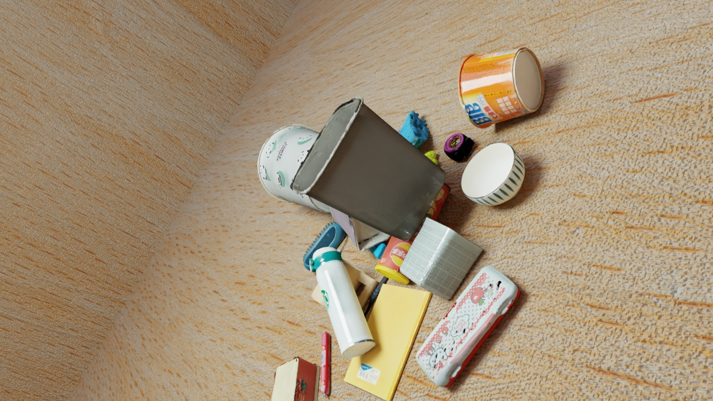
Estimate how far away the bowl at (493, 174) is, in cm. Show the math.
Opposite edges: (462, 174), (525, 173)
Physical span across the view: about 11.2 cm
Span in pixels = sqrt((525 - 462)^2 + (174 - 173)^2) = 63 px
Focal length: about 510 px
Distance from the camera = focal length * physical span / span in pixels = 510 * 11.2 / 63 = 90.7 cm
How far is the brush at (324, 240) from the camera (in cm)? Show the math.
Opposite edges: (340, 226), (304, 267)
Physical span across the view: about 13.6 cm
Span in pixels = sqrt((340 - 304)^2 + (267 - 226)^2) = 55 px
Distance from the camera = focal length * physical span / span in pixels = 510 * 13.6 / 55 = 126.1 cm
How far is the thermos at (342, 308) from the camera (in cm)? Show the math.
Opposite edges: (321, 248), (360, 355)
Physical span across the view: about 22.5 cm
Span in pixels = sqrt((360 - 321)^2 + (355 - 248)^2) = 114 px
Distance from the camera = focal length * physical span / span in pixels = 510 * 22.5 / 114 = 100.7 cm
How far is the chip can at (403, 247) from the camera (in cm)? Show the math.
Opposite edges: (444, 183), (401, 282)
Physical span across the view: about 21.6 cm
Span in pixels = sqrt((444 - 401)^2 + (282 - 183)^2) = 108 px
Distance from the camera = focal length * physical span / span in pixels = 510 * 21.6 / 108 = 102.0 cm
